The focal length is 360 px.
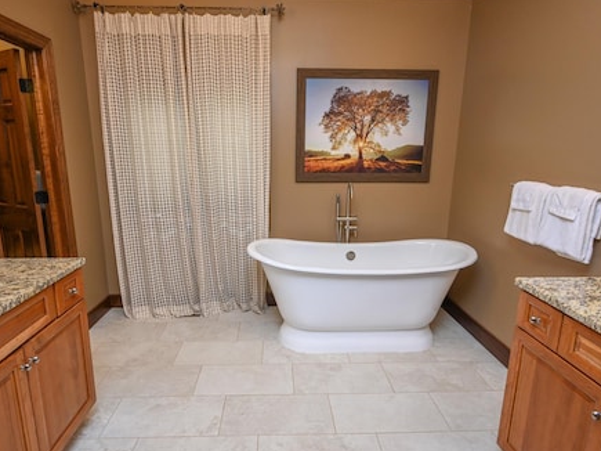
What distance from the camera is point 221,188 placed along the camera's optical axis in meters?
2.88

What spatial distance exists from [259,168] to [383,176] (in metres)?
1.06

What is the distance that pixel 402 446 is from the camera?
1.75 meters

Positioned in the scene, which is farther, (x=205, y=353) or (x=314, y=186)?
(x=314, y=186)

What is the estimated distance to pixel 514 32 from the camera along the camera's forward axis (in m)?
2.34

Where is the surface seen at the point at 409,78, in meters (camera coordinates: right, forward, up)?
(0.87, 2.92, 1.18)

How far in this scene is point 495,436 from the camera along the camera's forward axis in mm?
1831

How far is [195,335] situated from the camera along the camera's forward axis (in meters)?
2.73

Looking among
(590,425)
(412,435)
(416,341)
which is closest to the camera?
(590,425)

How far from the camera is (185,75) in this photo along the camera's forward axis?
268 centimetres

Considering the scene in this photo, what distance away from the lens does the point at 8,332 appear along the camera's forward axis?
1.20 meters

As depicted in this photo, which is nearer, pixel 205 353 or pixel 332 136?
pixel 205 353

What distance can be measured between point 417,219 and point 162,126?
2.25 metres

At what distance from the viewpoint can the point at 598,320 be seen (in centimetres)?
113

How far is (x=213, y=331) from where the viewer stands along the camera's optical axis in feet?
9.18

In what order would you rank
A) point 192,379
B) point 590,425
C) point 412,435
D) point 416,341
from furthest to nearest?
point 416,341, point 192,379, point 412,435, point 590,425

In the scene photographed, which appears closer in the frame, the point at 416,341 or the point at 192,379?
the point at 192,379

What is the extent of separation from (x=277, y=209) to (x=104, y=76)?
5.43 feet

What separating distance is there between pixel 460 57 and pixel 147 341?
129 inches

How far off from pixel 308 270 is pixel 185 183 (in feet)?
4.17

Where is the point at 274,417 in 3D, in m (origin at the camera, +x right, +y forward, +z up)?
(-0.14, 1.90, -1.01)

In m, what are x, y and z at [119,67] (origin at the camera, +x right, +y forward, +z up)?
(-1.36, 2.63, 1.18)

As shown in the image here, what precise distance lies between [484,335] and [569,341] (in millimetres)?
1519
